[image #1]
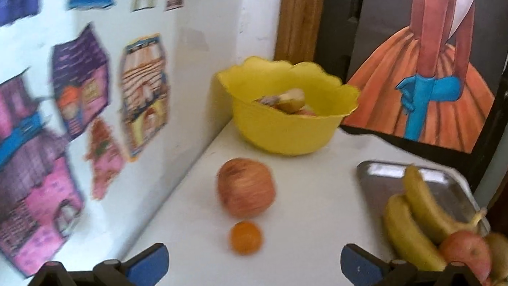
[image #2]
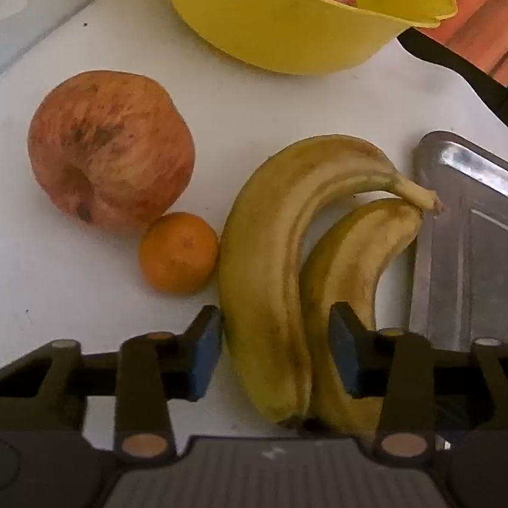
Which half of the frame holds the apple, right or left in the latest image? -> left
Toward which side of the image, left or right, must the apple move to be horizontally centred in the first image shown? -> left
